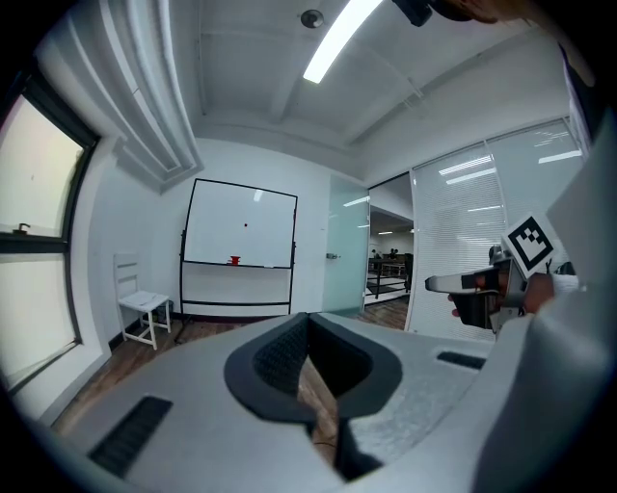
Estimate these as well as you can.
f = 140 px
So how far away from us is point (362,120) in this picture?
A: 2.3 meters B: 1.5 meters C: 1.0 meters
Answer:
A
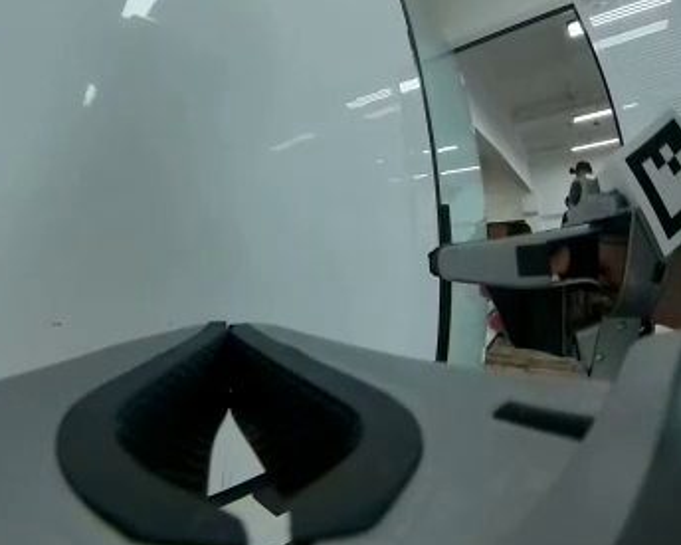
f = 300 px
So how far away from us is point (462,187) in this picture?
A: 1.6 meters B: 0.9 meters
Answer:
A
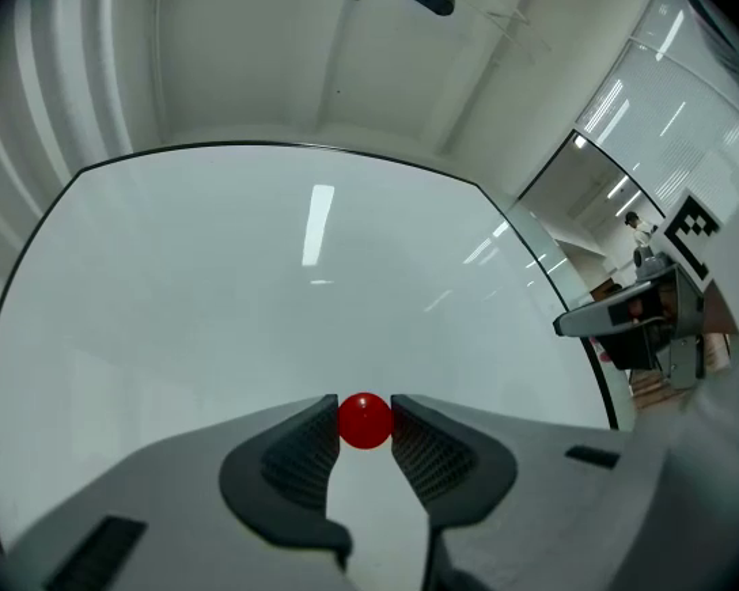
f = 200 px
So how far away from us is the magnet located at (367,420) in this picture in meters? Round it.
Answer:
0.1 meters
